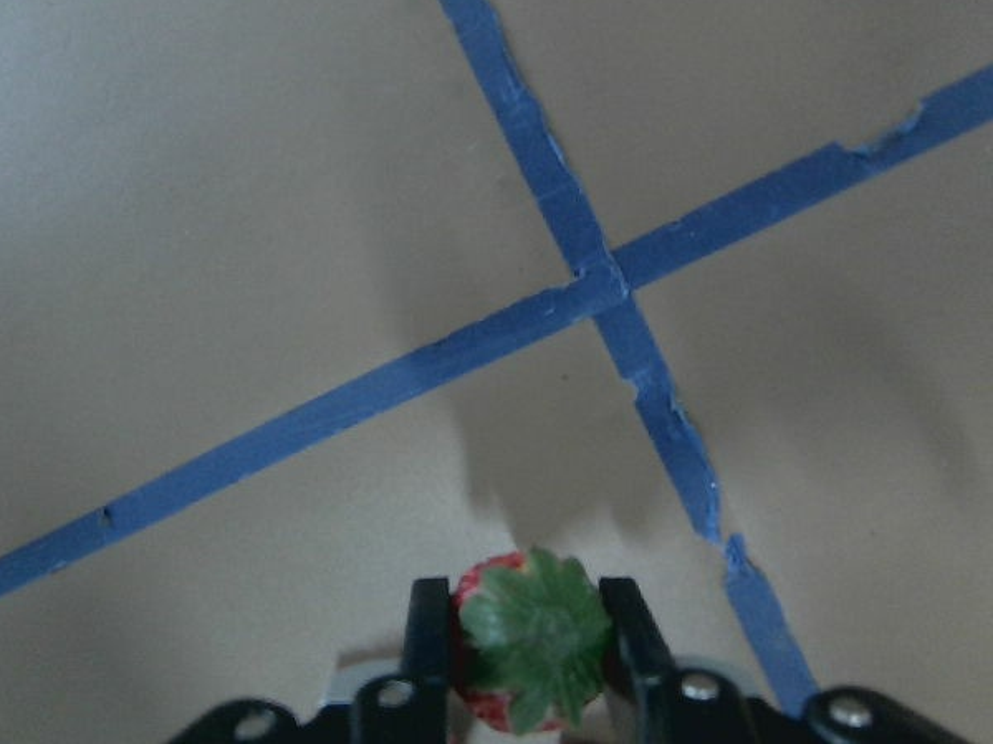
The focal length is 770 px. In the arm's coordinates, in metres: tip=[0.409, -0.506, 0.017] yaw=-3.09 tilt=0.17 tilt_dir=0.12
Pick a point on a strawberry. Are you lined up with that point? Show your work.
Strawberry: at (532, 627)
Spot straight below the gripper: (524, 626)
Gap right in the image ≈ 0.004 m
Gap up in the image ≈ 0.013 m
Image right, in the arm's axes = (cos(yaw), sin(yaw)) = (cos(-3.09), sin(-3.09)) = (-0.999, -0.052)
Image up, in the arm's axes = (-sin(yaw), cos(yaw)) = (0.052, -0.999)
Move = gap right × image right + gap up × image up = 0.004 × (-0.999, -0.052) + 0.013 × (0.052, -0.999) = (-0.003, -0.013) m
Target = tip + move = (0.409, -0.506) + (-0.003, -0.013) = (0.406, -0.519) m
Distance to move = √((-0.003)² + (-0.013)²) = 0.013 m
Lined up (within 0.02 m)? 0.013 < 0.02, so yes
